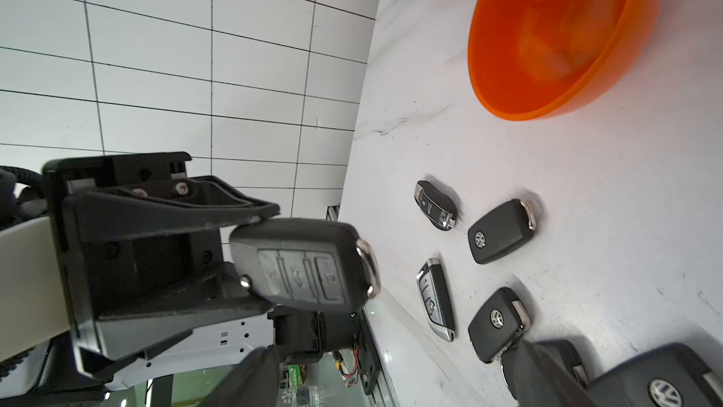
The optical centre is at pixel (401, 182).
**Report the 3D vector pointing from the gripper's fingertips to the black flip car key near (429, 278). Axes: x forward, y right, z down. Units: metres.**
(0.253, 0.039, 0.047)

